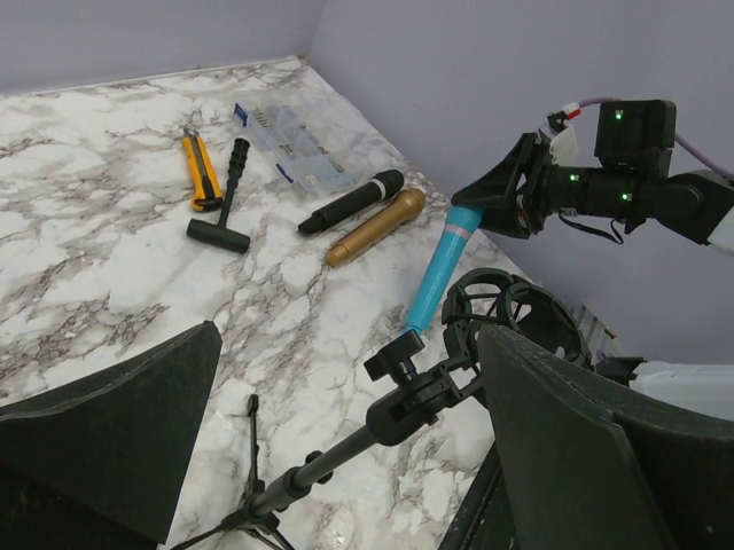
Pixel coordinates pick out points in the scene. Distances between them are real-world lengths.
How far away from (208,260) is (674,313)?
756 millimetres

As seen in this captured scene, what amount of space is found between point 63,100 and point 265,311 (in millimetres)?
373

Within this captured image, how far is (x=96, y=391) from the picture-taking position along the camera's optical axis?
0.09 m

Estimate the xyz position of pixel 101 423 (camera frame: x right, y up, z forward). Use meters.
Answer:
(-0.049, -0.026, 0.082)

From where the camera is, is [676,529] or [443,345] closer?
[676,529]

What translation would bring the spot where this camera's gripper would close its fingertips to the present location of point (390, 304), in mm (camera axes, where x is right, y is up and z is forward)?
(35, -14, 478)

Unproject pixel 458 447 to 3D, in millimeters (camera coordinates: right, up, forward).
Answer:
(107, -203, 544)

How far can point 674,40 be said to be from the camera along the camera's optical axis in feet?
1.97

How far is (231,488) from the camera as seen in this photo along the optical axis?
402 mm

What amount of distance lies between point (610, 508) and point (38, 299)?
49.0cm

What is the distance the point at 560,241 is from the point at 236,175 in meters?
0.57

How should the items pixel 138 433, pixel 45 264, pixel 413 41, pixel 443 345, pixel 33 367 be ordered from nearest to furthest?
pixel 138 433
pixel 33 367
pixel 45 264
pixel 443 345
pixel 413 41

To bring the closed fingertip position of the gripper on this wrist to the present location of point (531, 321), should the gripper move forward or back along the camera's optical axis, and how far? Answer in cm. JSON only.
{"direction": "forward", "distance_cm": 10.3}

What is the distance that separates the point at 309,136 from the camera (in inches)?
29.42

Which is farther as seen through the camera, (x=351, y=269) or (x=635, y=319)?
(x=635, y=319)

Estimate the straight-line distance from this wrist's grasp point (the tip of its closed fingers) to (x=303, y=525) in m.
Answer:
0.34

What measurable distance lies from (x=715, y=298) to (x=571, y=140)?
38.4 centimetres

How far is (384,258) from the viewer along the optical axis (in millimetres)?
673

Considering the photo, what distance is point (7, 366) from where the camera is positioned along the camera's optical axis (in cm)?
37.4

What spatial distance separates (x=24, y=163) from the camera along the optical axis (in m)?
0.48

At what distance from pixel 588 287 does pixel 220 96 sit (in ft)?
2.36

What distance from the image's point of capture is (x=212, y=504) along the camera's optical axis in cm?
38.8

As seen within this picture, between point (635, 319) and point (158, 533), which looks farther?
point (635, 319)

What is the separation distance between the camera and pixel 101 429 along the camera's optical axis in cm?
8.2

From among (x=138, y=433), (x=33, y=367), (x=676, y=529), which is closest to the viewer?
(x=676, y=529)

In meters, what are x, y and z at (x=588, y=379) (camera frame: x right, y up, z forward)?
(0.047, -0.021, 0.096)

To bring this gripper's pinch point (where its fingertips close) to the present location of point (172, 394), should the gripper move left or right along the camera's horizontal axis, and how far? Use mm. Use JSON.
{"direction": "left", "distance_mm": 43}
